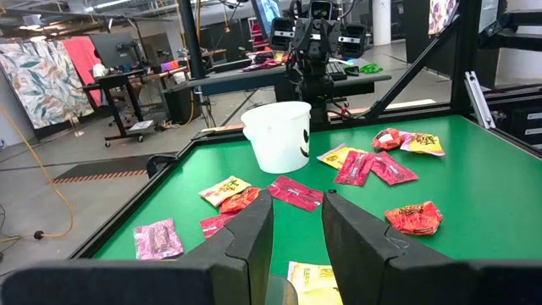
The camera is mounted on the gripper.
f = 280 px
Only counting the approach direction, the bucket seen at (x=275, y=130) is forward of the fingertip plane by 39.6 cm.
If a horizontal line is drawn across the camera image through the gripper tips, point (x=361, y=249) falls below it.
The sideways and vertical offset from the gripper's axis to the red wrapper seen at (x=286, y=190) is 1.2 cm to the right and 17.2 cm down.
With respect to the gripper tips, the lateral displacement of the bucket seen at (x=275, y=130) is 0.8 cm to the left.
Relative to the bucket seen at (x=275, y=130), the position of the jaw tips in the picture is lower.
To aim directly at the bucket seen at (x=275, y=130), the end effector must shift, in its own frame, down.
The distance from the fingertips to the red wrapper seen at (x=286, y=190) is 38.6 cm.
